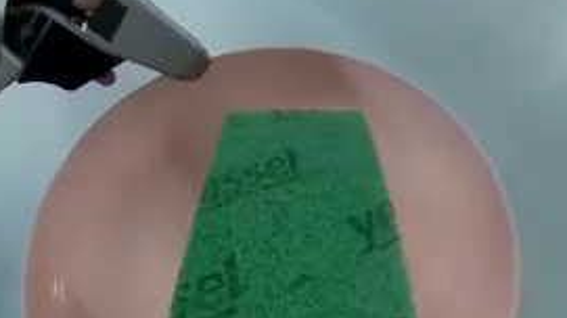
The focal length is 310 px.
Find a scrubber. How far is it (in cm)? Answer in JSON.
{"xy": [293, 298], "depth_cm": 10.2}
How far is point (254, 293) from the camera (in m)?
0.102
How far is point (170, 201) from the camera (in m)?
0.192
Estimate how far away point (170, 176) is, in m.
0.195
